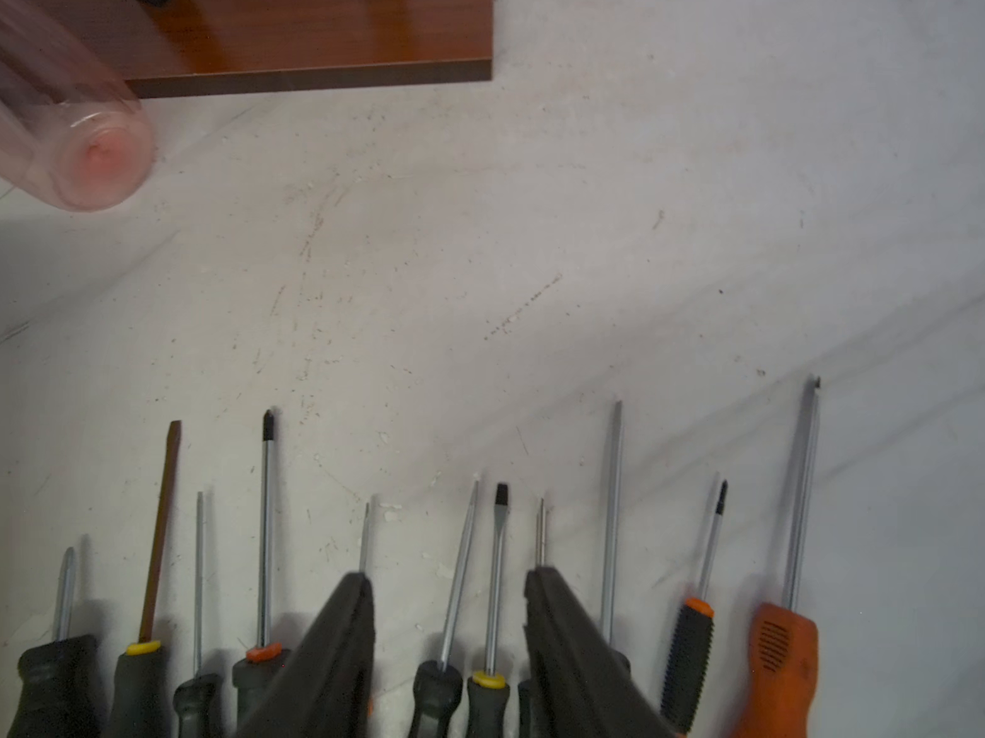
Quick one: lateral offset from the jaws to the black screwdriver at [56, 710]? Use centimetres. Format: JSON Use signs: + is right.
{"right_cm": -17}

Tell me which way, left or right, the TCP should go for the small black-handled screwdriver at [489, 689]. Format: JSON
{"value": "right"}

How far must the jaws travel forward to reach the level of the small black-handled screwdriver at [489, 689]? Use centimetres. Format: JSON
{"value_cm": 4}

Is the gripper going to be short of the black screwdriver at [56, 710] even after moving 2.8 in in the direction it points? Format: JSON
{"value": false}

